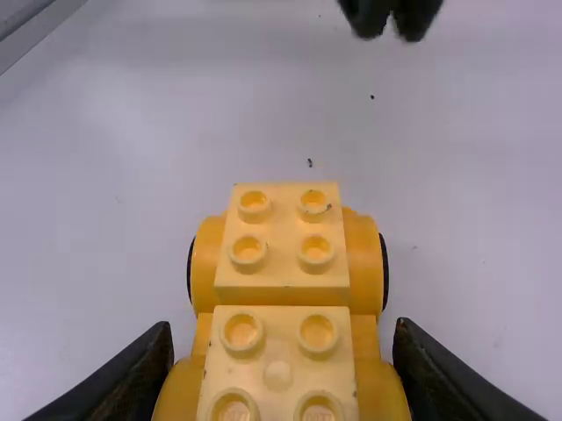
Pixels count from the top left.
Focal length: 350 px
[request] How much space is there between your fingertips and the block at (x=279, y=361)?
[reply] 2cm
